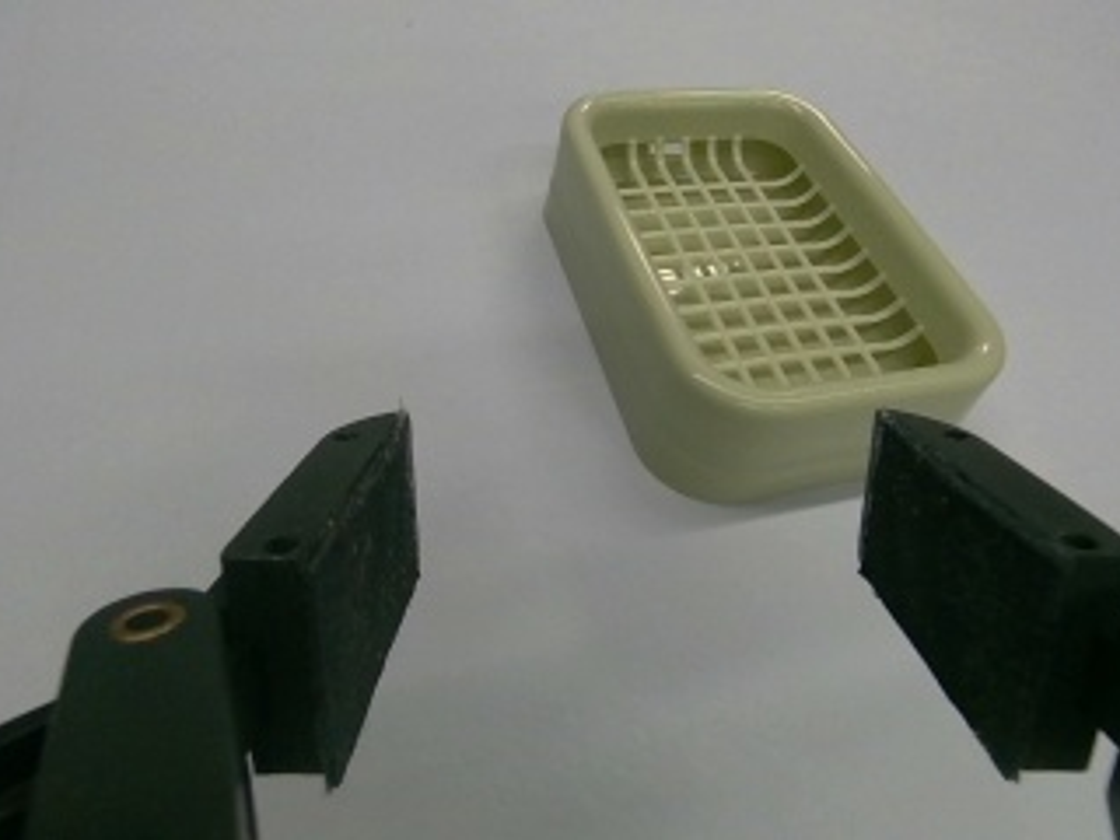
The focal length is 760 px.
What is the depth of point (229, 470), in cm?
17.0
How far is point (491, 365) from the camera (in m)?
0.197
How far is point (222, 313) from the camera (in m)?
0.197
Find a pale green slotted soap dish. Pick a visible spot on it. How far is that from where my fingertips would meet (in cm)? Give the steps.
Where the fingertips would meet: pixel (628, 470), depth ≈ 11.4 cm
Pale green slotted soap dish: pixel (782, 313), depth ≈ 19.8 cm
Ahead = object depth − fingertip depth = 19.8 − 11.4 = 8.4 cm
Right of the fingertips ≈ 4.7 cm
Down from the fingertips ≈ -3.5 cm
Total distance = √(ahead² + right² + down²) = √(8.4² + 4.7² + (-3.5)²) = 10.2 cm
